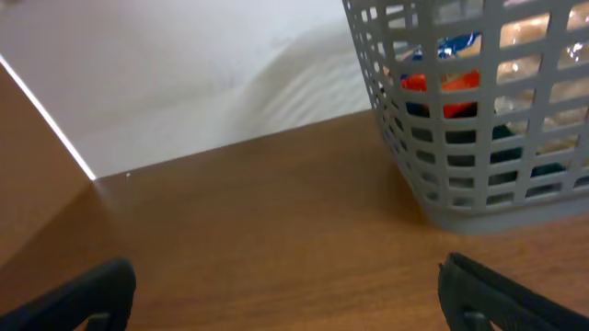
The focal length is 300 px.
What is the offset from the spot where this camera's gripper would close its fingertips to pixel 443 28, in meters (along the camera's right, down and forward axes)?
(0.087, -0.115, 0.079)

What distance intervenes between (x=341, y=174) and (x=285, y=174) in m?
0.09

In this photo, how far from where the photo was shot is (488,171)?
0.24 metres

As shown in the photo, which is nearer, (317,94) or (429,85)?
(429,85)

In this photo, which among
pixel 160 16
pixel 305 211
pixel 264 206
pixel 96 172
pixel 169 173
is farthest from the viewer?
pixel 96 172

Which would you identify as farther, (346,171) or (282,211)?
(346,171)

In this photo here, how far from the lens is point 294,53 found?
1.822 feet

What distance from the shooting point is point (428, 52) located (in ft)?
0.61

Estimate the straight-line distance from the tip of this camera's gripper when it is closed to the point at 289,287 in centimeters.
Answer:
22.0

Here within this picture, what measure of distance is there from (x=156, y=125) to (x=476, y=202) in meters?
0.60

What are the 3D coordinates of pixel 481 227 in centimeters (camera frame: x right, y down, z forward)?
(17.5, 5.8, 28.0)

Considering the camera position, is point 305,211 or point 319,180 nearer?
point 305,211

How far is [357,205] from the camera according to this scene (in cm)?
37.1

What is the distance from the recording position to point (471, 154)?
0.23 meters

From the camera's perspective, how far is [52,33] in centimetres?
54.6

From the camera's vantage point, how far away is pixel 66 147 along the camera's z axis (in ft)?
2.16

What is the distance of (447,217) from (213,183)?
1.234 ft

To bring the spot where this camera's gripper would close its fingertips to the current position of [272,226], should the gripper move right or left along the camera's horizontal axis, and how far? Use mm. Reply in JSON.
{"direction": "left", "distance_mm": 28}

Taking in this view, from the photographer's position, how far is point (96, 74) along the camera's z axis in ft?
1.91

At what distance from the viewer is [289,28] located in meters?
0.53

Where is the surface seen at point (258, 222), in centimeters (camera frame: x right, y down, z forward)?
(-5.0, 7.5, 39.8)

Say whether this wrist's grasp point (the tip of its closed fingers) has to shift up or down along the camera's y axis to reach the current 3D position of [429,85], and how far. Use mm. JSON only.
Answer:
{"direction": "up", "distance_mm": 88}

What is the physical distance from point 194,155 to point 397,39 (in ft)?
1.79

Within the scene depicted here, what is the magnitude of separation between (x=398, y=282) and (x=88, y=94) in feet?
2.18

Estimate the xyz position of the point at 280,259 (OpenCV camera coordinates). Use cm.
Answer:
(-1.7, 10.3, 33.1)

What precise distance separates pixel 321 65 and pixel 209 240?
1.224 feet

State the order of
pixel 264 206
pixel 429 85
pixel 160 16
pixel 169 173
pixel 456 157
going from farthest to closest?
1. pixel 169 173
2. pixel 160 16
3. pixel 264 206
4. pixel 456 157
5. pixel 429 85
